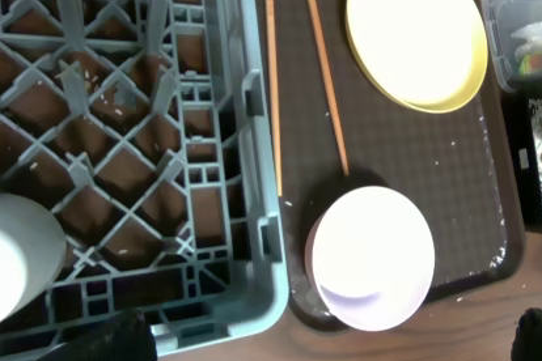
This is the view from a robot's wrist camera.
Query: If you guide a person facing the camera toward the yellow plate at (413, 18) by clock directions, with 12 straight ahead, is it closer to 9 o'clock or 3 o'clock?
Result: 9 o'clock.
Query: Sweeping sideways from the photo's centre, which direction gets you to the edge without ever passing the yellow plate at (413, 18), left or right?
Result: Left.
